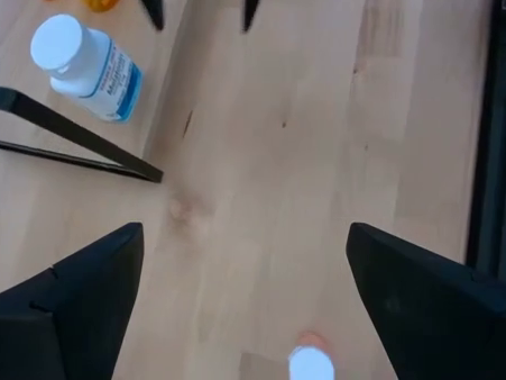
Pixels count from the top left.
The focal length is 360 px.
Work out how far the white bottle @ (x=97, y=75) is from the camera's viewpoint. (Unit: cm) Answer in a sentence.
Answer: Relative to the camera, the white bottle @ (x=97, y=75) sits at a depth of 25.2 centimetres.
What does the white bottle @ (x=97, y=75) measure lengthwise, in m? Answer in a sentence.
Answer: The physical length of the white bottle @ (x=97, y=75) comes to roughly 0.087 metres.
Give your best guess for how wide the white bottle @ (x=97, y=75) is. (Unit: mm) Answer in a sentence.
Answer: Width-wise, the white bottle @ (x=97, y=75) comes in at 51 millimetres.
